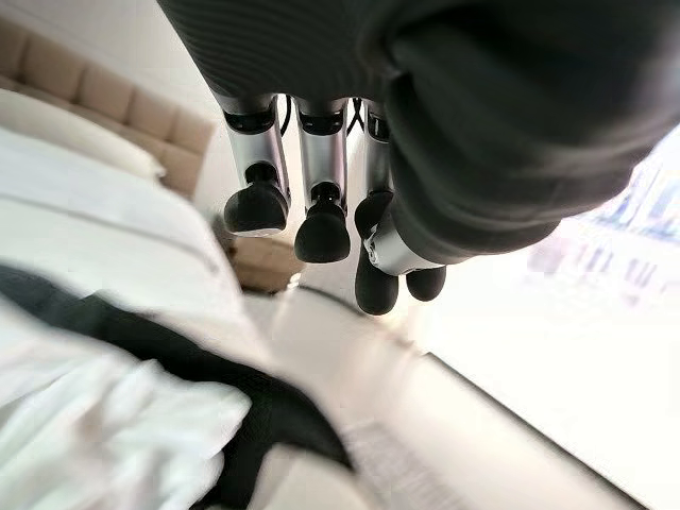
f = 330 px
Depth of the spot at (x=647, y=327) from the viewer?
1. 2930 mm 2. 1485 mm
2
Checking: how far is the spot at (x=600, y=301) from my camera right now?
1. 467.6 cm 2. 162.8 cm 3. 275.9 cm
2
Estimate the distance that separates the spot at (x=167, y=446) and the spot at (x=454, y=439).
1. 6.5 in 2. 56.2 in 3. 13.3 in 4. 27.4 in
2
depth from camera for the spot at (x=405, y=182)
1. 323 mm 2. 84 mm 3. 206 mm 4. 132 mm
2
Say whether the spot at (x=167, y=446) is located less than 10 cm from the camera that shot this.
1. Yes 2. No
2
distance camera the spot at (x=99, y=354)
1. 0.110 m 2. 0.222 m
2
